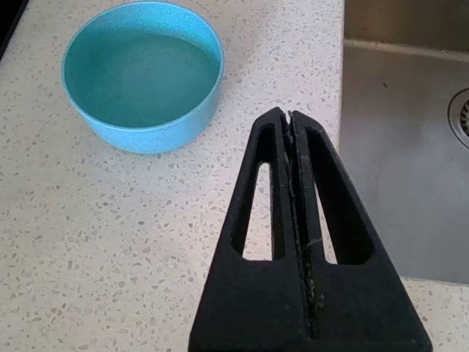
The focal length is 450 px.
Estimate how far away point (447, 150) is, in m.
0.575
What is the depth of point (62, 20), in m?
0.417
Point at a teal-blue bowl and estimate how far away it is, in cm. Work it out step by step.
Location: (143, 75)
Endpoints: (61, 77), (222, 77)
Size in pixels = 222 - 61 = 161 px
Real size ≈ 12.4 cm
Distance = focal length * real size / size in pixels = 450 * 12.4 / 161 = 34.7 cm
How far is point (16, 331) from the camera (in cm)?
30.2
